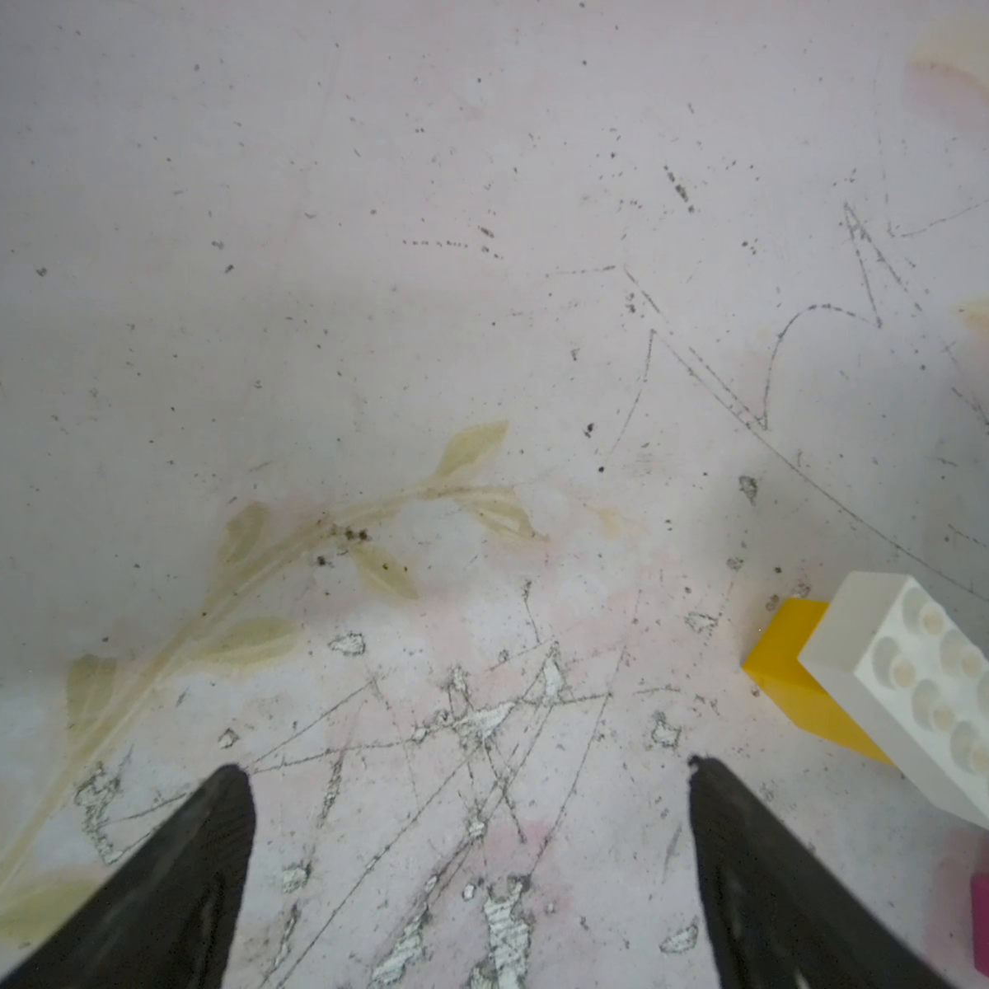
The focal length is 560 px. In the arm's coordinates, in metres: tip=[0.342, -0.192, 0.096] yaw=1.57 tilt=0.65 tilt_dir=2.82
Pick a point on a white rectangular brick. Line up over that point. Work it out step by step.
White rectangular brick: pixel (923, 691)
Spot straight below the gripper: (412, 694)
Offset right in the image ≈ 0.126 m
Offset up in the image ≈ 0.005 m
Image right, in the arm's axes = (cos(yaw), sin(yaw)) = (cos(1.57), sin(1.57)) = (0.001, 1.000)
Image up, in the arm's axes = (-sin(yaw), cos(yaw)) = (-1.000, 0.001)
Move = offset right · image right + offset up · image up = 0.126 · (0.001, 1.000) + 0.005 · (-1.000, 0.001) = (-0.005, 0.126) m
Target = tip + move = (0.342, -0.192) + (-0.005, 0.126) = (0.337, -0.066) m
Length of the move = √((-0.005)² + 0.126²) = 0.126 m
Lined up already (within 0.02 m)? 0.126 ≥ 0.02, so no
